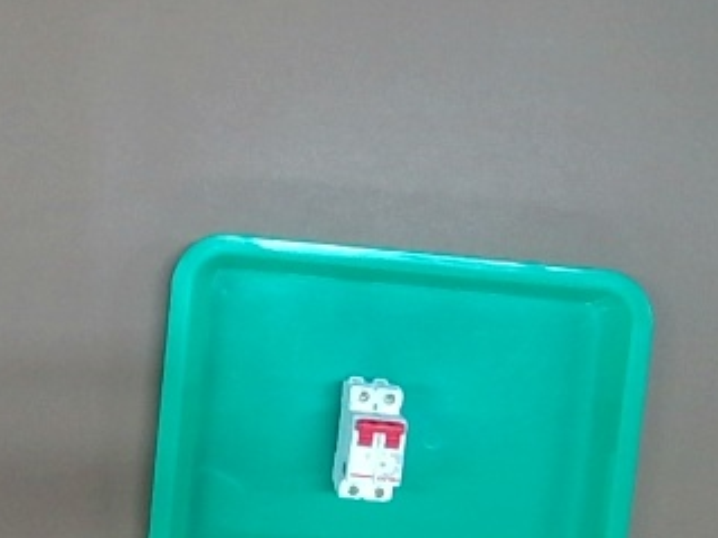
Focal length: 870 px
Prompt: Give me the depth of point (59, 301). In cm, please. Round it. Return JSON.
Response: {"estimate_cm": 60}

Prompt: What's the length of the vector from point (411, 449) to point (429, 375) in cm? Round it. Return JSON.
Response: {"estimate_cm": 6}

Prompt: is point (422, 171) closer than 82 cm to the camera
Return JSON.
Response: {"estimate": true}

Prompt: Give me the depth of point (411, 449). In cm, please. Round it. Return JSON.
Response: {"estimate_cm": 63}

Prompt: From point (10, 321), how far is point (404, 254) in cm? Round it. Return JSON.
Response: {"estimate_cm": 28}

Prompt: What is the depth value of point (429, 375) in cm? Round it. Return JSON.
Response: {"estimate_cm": 63}

